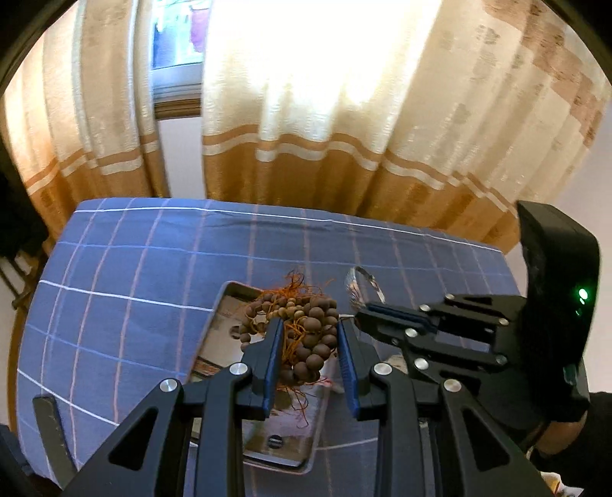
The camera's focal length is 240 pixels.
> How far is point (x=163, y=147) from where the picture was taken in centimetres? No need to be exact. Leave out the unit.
63
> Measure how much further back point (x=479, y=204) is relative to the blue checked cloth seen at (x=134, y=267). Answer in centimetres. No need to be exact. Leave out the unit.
60
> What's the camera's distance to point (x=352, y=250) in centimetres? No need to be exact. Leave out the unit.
41
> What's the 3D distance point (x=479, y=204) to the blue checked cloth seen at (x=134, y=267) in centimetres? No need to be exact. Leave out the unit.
129
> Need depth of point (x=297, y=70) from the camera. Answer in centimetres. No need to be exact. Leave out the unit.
43
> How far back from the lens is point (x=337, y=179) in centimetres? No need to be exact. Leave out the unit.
79
